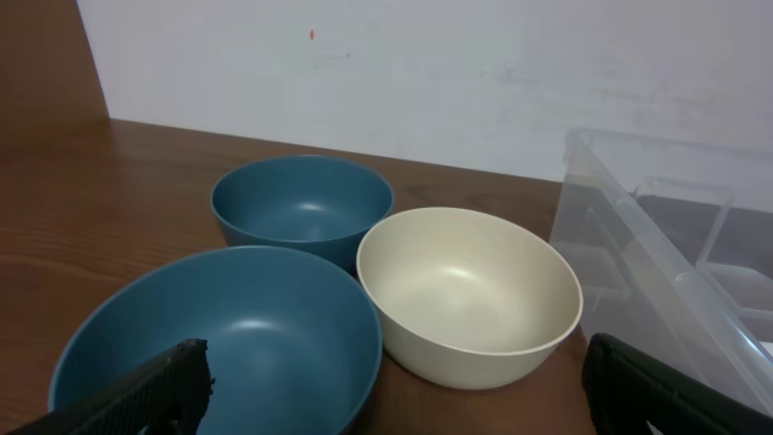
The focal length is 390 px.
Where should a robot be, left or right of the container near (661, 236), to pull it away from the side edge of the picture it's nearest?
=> left
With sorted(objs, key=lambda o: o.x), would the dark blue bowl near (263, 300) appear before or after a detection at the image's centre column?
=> before
